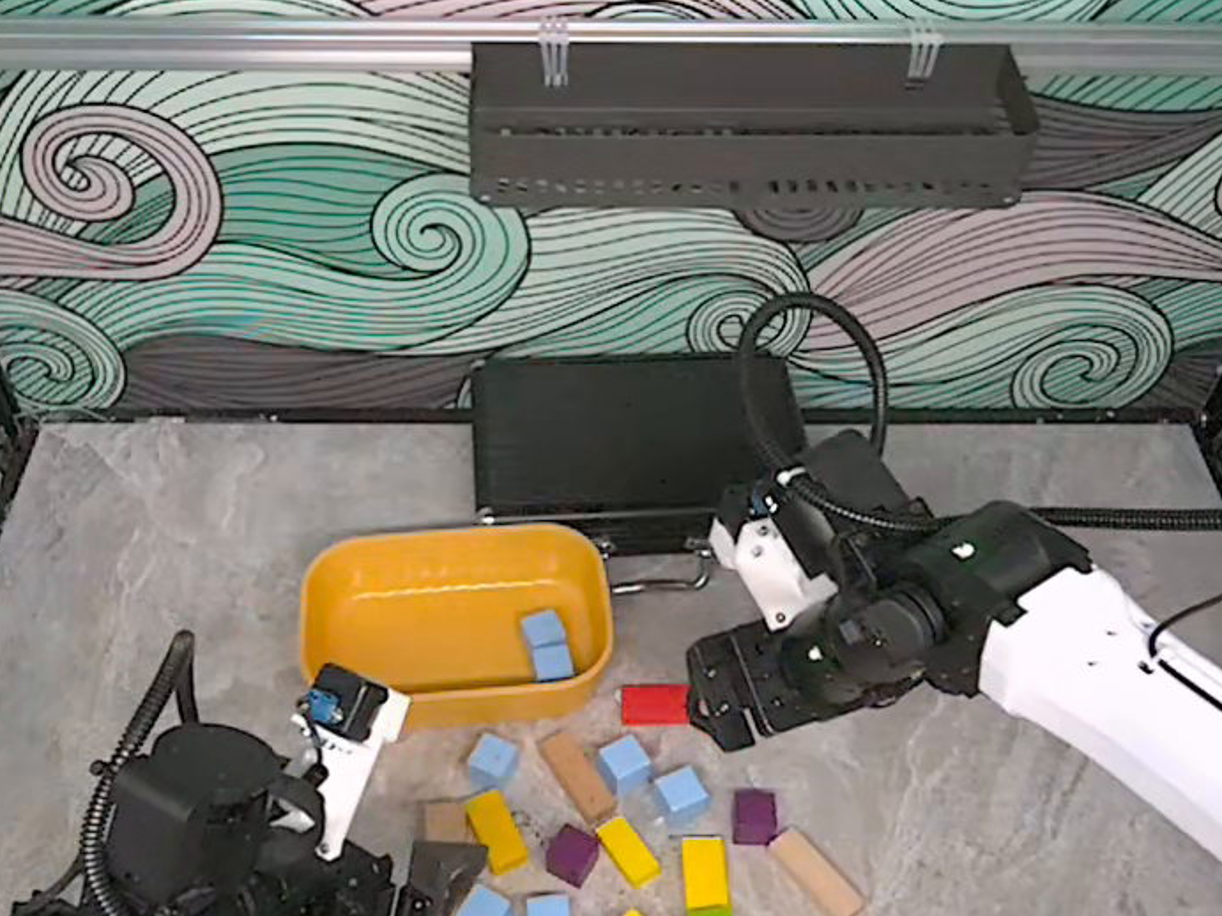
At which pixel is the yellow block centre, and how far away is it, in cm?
(639, 863), 93.8 cm
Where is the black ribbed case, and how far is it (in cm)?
(621, 388), 120.9 cm
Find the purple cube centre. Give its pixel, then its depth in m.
(570, 851), 0.930 m
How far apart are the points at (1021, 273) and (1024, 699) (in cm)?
70.4
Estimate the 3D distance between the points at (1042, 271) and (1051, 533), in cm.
63.6
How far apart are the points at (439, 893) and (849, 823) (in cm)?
41.6
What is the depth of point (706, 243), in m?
1.146
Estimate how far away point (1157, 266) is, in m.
1.165
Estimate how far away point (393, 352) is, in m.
1.221
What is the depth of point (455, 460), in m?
1.202
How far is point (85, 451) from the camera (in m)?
1.216
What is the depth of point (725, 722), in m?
0.747
